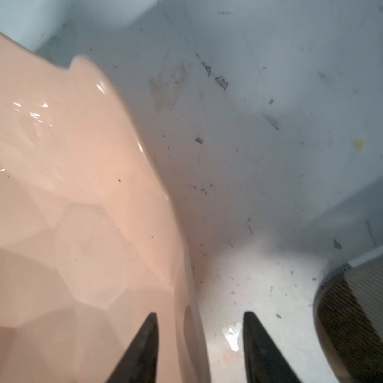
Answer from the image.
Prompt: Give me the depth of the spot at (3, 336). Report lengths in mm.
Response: 177 mm or so.

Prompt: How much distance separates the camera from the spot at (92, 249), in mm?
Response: That's 169 mm.

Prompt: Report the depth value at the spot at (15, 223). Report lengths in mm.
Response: About 191 mm.

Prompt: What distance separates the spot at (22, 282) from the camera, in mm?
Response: Estimated at 193 mm.

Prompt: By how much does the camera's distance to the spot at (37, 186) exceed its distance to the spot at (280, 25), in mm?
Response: It's 64 mm deeper.

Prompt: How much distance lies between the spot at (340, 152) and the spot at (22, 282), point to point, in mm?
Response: Best guess: 259 mm.

